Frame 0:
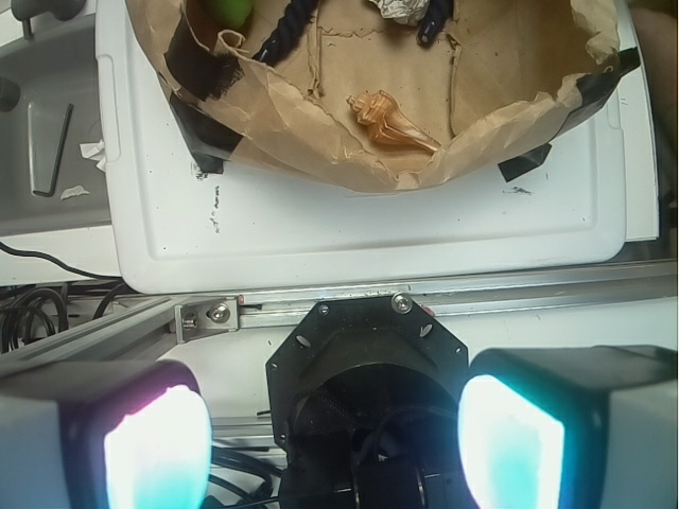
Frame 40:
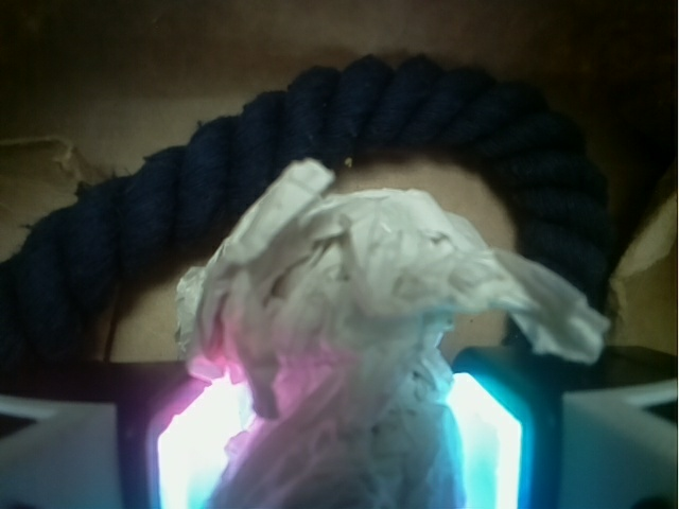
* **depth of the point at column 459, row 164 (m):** 0.10
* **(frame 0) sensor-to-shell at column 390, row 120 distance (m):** 0.25
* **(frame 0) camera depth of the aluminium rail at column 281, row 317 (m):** 0.29
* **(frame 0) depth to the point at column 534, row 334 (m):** 0.28
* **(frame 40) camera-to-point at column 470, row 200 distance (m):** 0.10
